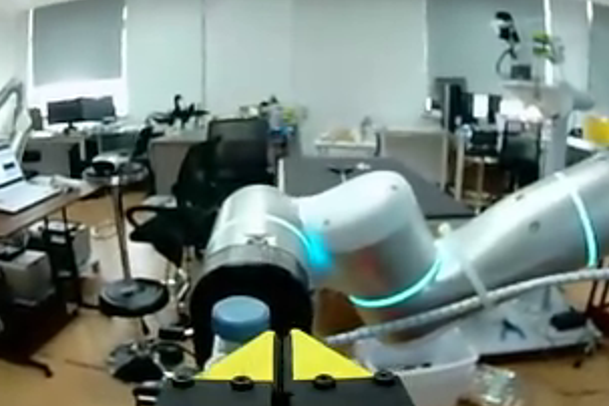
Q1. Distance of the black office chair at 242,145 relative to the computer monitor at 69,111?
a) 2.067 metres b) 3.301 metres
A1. b

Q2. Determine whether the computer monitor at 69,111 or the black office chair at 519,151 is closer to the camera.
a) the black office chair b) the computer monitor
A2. a

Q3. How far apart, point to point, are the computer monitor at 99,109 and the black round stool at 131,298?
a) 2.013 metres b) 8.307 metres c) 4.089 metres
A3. c

